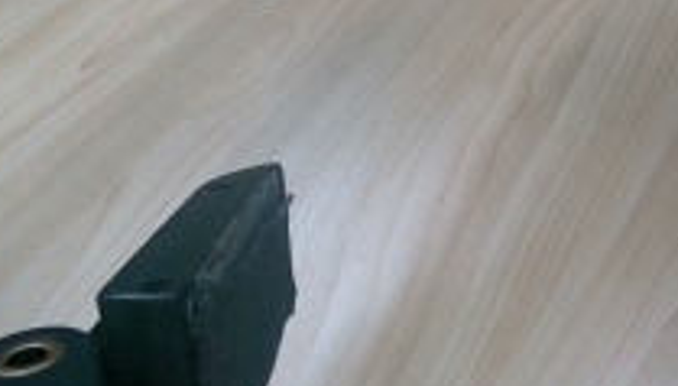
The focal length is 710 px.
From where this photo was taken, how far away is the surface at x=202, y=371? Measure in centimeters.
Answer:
7.6
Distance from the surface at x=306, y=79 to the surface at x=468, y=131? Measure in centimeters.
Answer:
8.3
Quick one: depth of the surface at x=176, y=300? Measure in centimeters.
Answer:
7.3
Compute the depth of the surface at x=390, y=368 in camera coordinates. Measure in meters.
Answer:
0.264
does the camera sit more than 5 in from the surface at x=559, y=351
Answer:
Yes.
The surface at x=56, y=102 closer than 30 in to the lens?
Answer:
Yes.
